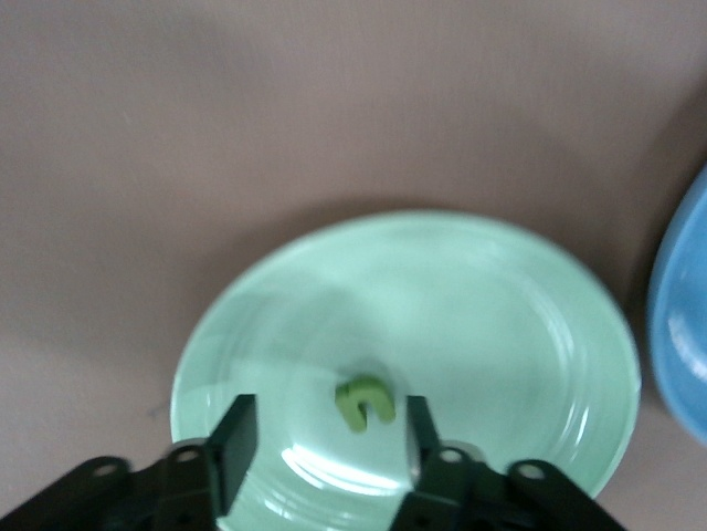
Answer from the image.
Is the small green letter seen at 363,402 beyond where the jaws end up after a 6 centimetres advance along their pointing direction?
No
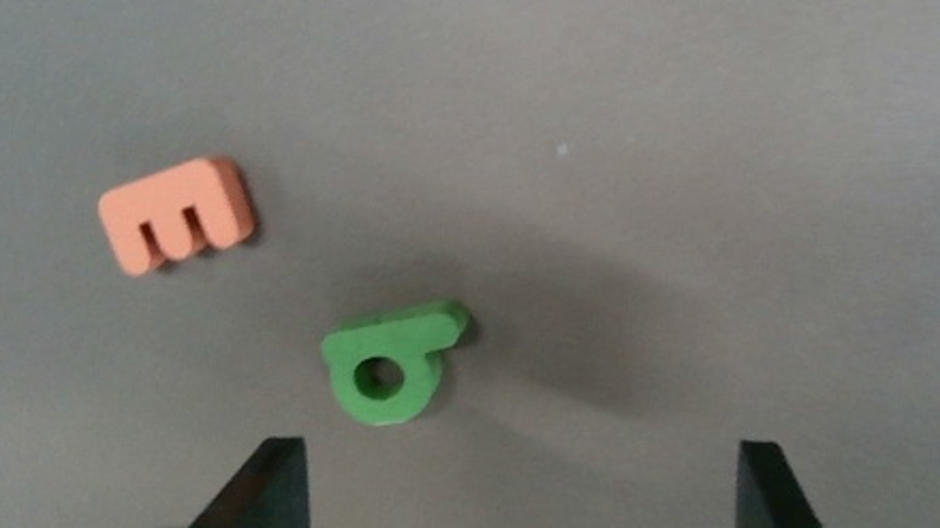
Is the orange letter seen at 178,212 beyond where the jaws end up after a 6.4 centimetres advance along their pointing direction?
No
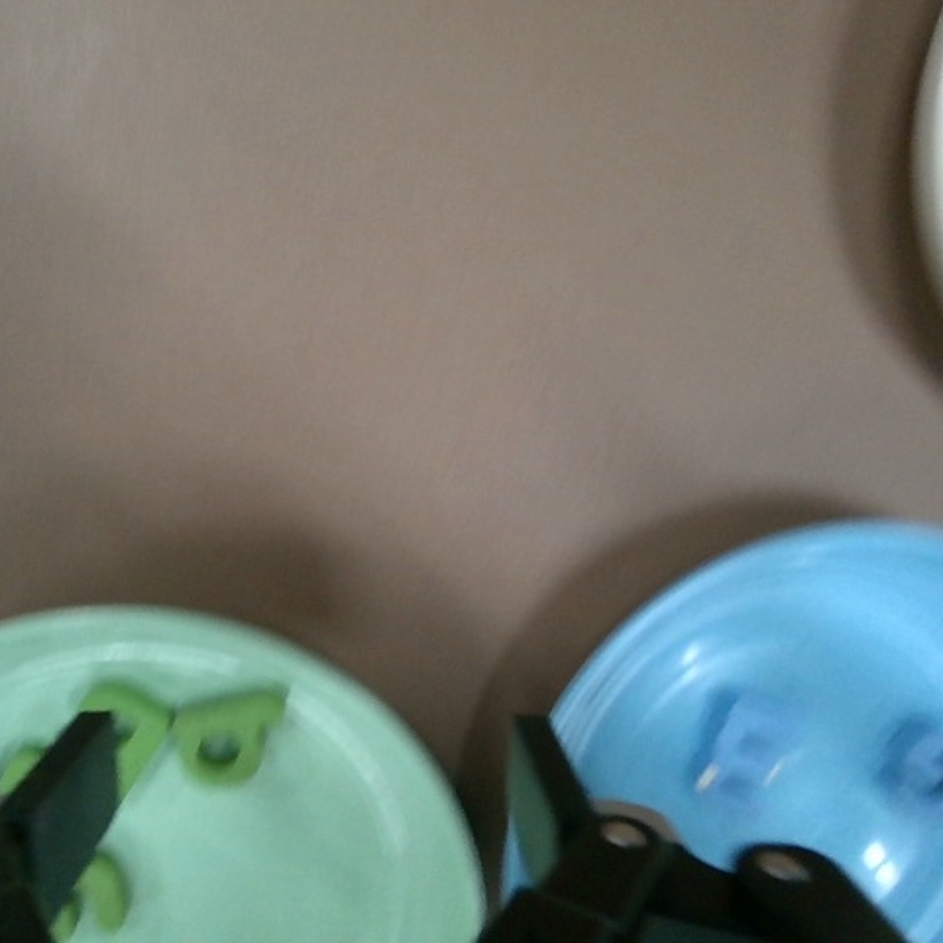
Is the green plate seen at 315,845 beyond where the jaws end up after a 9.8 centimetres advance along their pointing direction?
No
